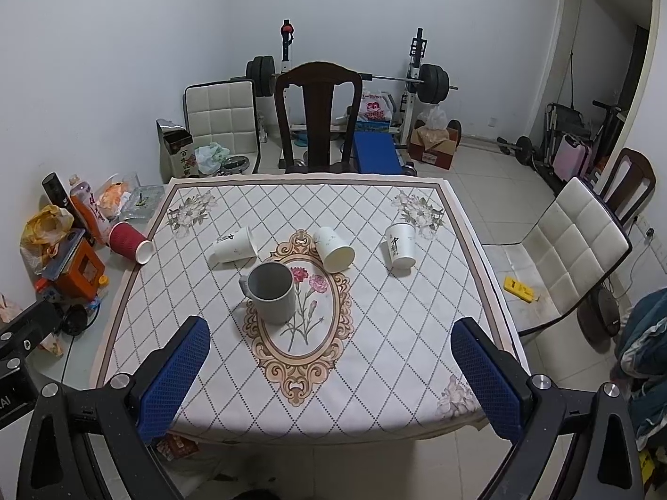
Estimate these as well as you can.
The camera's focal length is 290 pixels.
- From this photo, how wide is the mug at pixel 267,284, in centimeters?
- 8.3 cm wide.
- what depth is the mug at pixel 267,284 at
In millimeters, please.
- 524 mm or so.
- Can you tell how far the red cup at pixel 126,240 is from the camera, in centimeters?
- Around 58.5 cm.
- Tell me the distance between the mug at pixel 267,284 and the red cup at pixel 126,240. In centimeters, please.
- Close to 39.5 cm.
